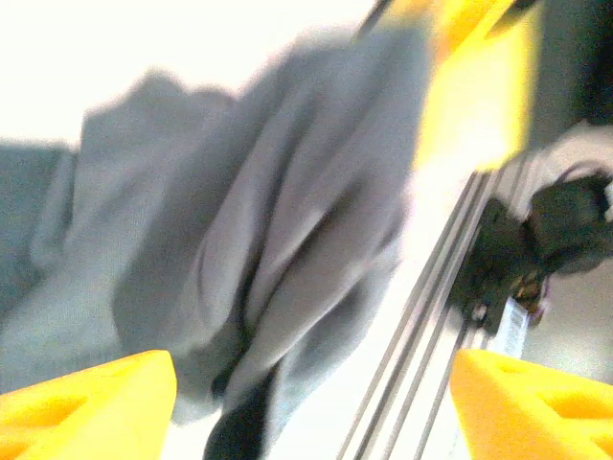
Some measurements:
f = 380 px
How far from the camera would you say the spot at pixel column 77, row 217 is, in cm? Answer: about 24.2 cm
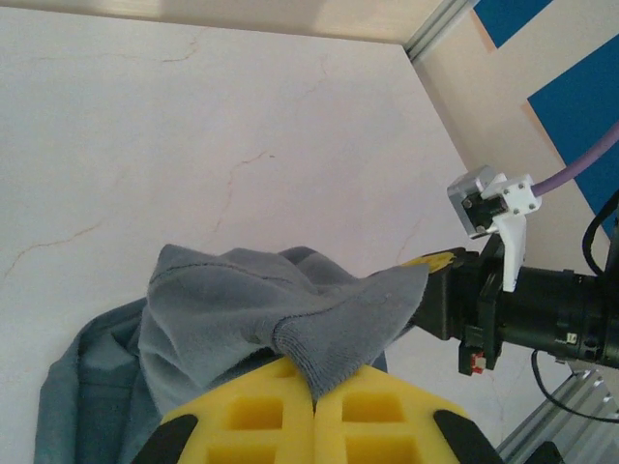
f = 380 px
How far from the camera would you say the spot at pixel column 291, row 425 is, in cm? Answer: about 6.1 cm
